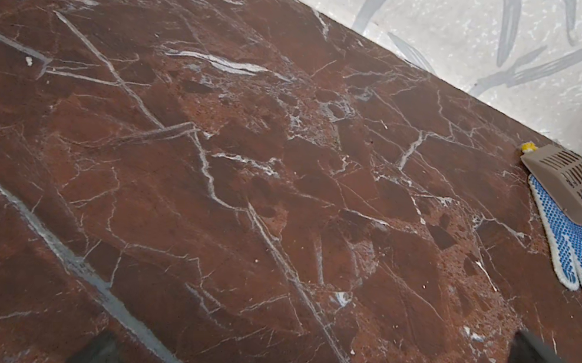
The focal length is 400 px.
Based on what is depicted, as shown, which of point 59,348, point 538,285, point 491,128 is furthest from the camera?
point 491,128

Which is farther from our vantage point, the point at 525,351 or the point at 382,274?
the point at 382,274

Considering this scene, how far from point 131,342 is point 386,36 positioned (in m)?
0.487

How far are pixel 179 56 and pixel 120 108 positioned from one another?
0.083m

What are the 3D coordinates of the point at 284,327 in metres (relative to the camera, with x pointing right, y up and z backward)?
(-0.003, -0.084, -0.263)

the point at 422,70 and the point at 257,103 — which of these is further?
the point at 422,70

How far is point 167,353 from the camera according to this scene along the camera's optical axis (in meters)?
0.232

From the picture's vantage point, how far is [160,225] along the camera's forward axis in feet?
0.882

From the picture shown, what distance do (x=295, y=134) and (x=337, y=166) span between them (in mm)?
48

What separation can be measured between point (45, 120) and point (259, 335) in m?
0.196

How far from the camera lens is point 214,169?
30.9 cm

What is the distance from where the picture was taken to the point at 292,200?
32.1 centimetres

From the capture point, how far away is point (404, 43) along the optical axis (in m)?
0.559

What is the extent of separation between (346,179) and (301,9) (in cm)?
25.7

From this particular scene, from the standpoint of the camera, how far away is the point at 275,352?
0.832 feet

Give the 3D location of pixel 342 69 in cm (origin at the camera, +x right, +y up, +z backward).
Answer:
(6.2, 12.6, -45.6)

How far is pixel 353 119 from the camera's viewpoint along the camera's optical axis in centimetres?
41.1

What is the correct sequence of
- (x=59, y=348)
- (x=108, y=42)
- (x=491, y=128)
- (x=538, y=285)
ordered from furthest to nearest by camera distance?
(x=491, y=128)
(x=538, y=285)
(x=108, y=42)
(x=59, y=348)

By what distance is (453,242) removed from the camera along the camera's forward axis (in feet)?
1.193

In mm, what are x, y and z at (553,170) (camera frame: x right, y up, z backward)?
(316, 13, -460)

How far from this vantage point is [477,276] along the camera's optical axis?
35.2cm

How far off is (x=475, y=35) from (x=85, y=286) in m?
0.537

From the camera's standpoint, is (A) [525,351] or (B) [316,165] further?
(B) [316,165]
